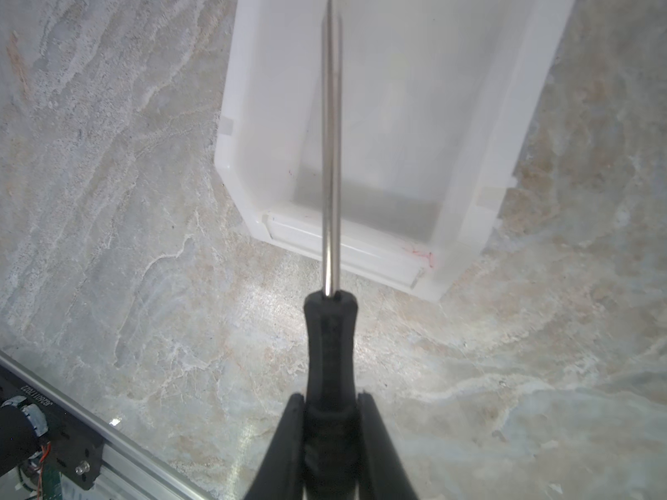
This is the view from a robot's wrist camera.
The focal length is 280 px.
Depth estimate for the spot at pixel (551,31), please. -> 8.9 cm.
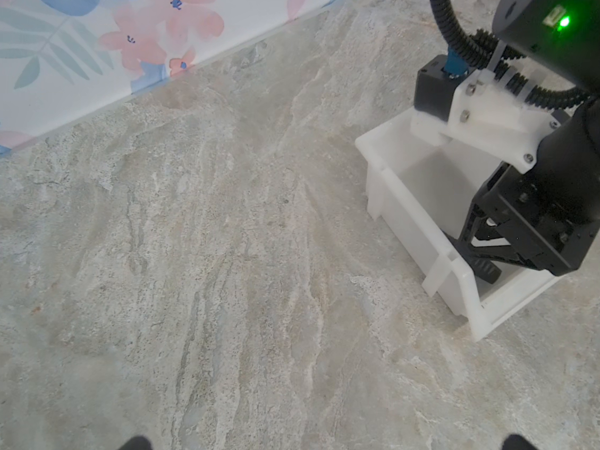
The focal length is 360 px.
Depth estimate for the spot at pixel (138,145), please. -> 43.0 cm.
